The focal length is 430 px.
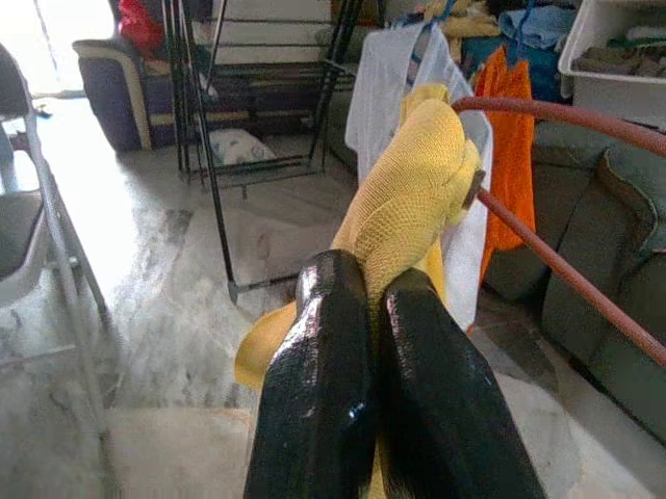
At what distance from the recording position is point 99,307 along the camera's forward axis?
110.3 cm

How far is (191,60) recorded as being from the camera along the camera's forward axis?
106.5cm

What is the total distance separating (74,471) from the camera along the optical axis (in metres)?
0.790

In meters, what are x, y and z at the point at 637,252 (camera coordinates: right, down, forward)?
(0.609, 0.006, 0.846)

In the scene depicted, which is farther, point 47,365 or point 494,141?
point 47,365

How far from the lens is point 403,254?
84 mm

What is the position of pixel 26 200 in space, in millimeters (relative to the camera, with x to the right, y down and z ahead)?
(-605, -96, 819)

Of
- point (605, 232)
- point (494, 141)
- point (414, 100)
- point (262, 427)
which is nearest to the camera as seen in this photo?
point (262, 427)

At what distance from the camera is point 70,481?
77.6 cm

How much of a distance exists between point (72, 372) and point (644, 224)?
1.254 m

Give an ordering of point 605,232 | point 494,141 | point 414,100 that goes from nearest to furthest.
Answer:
point 414,100 < point 494,141 < point 605,232

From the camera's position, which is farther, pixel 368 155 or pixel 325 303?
pixel 368 155

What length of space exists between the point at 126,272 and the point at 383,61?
926mm

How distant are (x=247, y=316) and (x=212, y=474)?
1.340 feet

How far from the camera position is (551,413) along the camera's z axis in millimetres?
971

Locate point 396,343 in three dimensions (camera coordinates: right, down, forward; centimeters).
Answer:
(0.9, 1.5, 6.6)

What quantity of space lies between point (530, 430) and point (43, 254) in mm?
1037

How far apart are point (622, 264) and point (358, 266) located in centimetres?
99.8

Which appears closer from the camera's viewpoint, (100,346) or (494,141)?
(494,141)

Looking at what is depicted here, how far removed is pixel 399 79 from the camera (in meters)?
0.743

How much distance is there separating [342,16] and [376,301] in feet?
4.885

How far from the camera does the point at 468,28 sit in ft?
3.778

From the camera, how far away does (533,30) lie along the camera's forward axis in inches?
42.72
